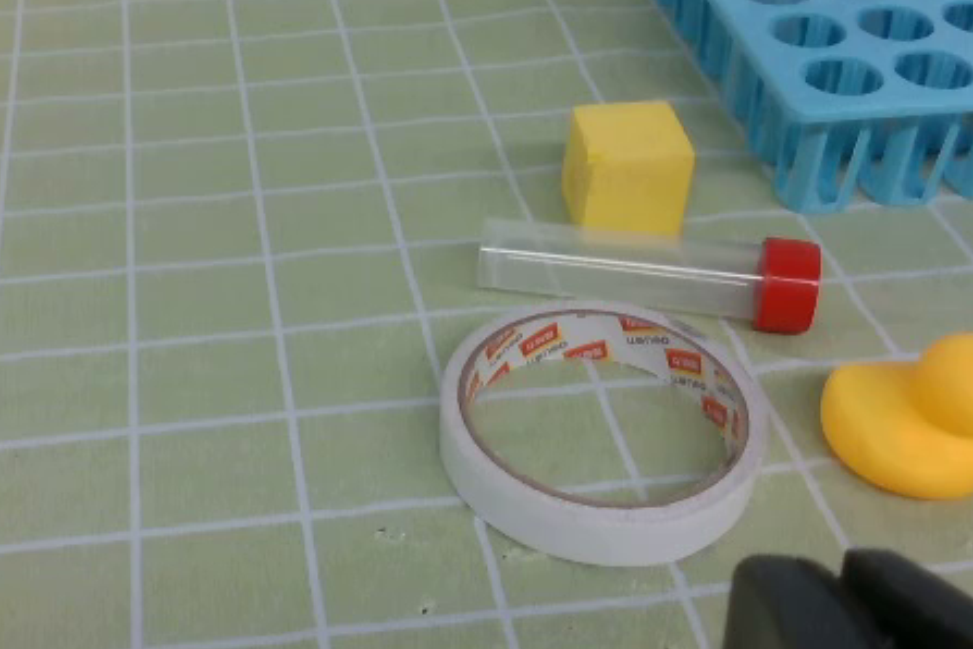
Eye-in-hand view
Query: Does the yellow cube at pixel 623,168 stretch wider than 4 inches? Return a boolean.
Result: False
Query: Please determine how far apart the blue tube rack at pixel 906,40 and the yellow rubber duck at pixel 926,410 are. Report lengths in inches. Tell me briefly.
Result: roughly 7.4 inches
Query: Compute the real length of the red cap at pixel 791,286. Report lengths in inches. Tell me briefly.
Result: Best guess, 1.2 inches.
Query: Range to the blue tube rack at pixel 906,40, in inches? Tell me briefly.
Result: 19.6 inches, roughly.
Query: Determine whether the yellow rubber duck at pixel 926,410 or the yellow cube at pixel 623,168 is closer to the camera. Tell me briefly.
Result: The yellow rubber duck sits closer.
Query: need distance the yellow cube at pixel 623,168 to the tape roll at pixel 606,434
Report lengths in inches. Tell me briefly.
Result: About 4.1 inches apart.
